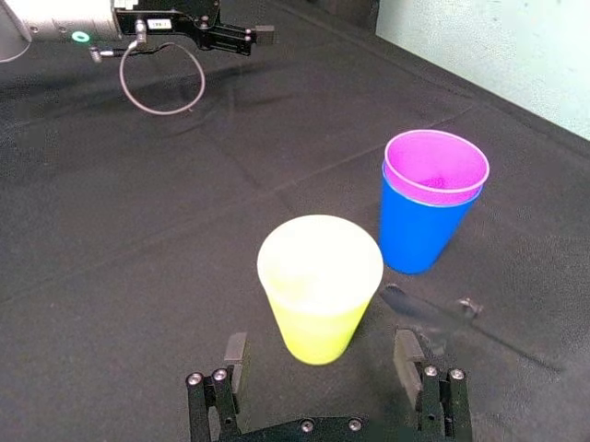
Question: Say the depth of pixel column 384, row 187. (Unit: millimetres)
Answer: 239

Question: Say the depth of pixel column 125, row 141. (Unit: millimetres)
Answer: 404

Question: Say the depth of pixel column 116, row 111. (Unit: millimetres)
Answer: 448

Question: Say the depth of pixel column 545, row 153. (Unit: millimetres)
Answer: 382

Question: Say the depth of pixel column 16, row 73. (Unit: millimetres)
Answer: 521

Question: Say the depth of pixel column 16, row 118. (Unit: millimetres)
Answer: 439

